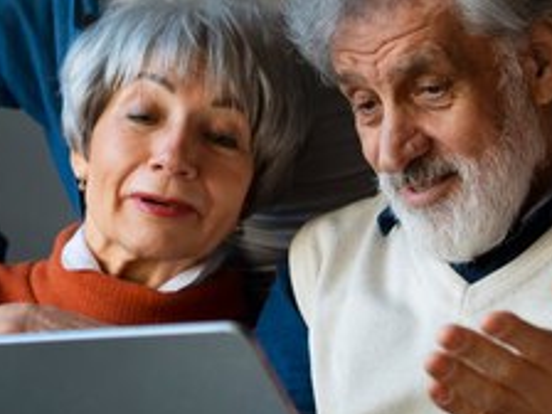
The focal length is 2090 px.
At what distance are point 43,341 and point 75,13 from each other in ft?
3.11

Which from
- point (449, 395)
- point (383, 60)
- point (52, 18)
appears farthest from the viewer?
point (52, 18)

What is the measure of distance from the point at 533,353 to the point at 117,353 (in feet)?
1.15

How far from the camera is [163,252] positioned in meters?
2.42

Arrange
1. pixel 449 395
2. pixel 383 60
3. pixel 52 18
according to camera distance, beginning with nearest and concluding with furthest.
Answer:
pixel 449 395 → pixel 383 60 → pixel 52 18

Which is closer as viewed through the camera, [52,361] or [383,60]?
[52,361]

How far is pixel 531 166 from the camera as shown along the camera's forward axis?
2184mm

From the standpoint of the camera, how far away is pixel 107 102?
2.47 metres

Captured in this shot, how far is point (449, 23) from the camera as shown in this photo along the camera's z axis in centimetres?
216

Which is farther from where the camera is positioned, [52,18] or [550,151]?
[52,18]

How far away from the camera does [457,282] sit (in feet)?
7.22

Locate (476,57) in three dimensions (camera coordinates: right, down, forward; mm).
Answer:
(209, -155, 2168)

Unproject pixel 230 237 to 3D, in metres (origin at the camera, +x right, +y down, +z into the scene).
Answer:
(-0.06, 0.04, 2.56)

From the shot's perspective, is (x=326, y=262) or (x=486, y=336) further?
(x=326, y=262)

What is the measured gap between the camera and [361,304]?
7.35 ft

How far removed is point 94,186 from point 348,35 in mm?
427

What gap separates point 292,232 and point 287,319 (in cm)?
30

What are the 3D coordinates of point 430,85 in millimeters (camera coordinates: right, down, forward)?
(160, -126, 2165)

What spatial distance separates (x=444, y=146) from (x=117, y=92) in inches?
18.6

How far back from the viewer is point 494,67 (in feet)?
7.14

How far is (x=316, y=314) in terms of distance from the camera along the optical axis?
2.27 meters

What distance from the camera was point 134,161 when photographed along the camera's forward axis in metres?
2.42

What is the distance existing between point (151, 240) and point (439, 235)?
40cm
